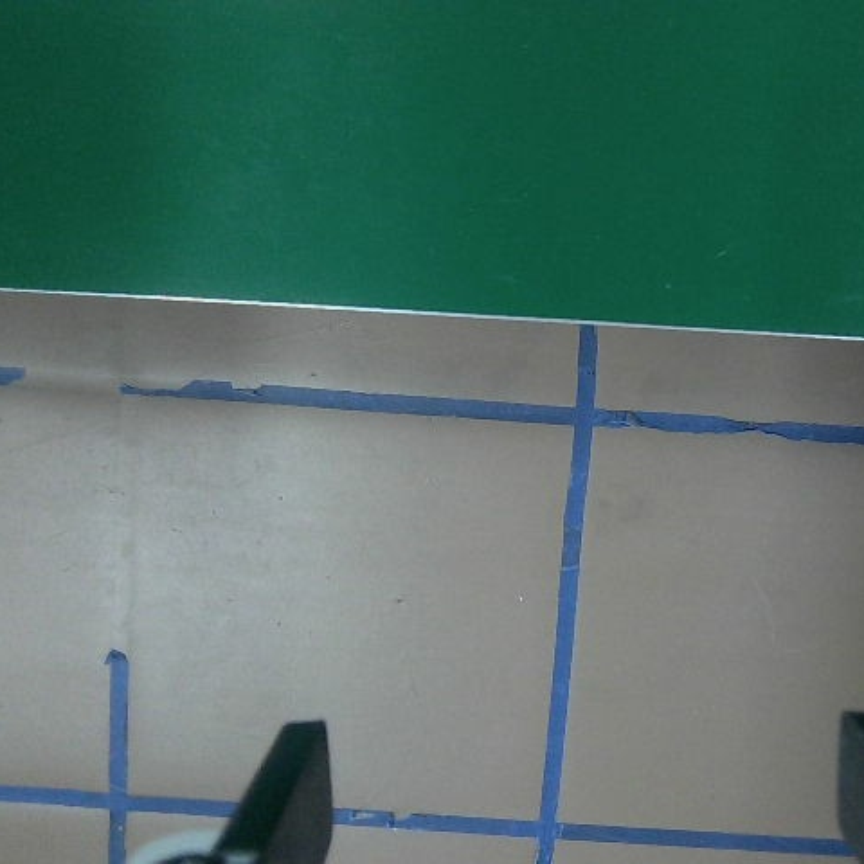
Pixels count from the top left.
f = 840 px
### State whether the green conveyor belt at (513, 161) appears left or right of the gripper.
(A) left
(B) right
A

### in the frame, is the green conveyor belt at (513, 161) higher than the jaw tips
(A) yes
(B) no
A

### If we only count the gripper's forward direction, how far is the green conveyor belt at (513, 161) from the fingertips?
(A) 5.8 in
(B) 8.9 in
B

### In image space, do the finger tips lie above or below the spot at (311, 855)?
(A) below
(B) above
B

